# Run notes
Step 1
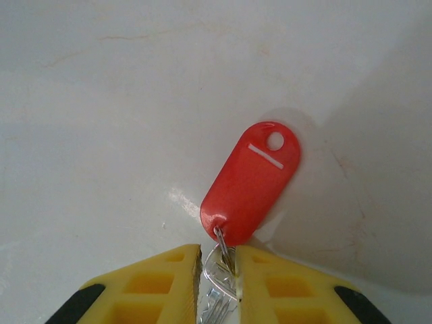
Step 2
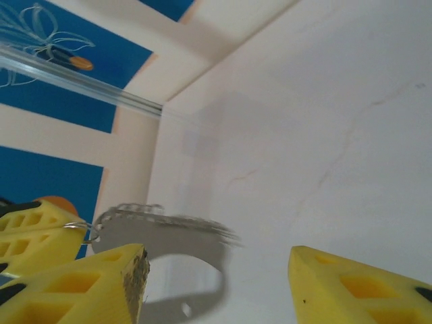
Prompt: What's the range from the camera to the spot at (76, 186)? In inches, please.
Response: 29.7 in.

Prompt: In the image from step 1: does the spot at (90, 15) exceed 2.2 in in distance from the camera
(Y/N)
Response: Y.

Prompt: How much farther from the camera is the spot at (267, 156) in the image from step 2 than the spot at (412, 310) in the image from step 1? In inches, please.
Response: 13.4 in.

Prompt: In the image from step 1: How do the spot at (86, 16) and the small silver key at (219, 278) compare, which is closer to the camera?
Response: The small silver key at (219, 278).

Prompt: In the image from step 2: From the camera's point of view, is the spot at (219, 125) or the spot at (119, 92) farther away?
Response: The spot at (119, 92).

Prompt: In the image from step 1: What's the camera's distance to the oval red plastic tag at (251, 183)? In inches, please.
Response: 3.7 in.

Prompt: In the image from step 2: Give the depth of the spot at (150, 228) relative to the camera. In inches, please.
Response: 7.5 in.

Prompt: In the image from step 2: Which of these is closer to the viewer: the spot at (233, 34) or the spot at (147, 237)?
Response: The spot at (147, 237).

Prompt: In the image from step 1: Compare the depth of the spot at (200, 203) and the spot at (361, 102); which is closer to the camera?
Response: The spot at (361, 102).

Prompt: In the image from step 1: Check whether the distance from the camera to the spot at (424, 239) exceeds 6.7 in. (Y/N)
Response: N.

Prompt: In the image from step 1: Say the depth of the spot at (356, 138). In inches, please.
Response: 3.2 in.

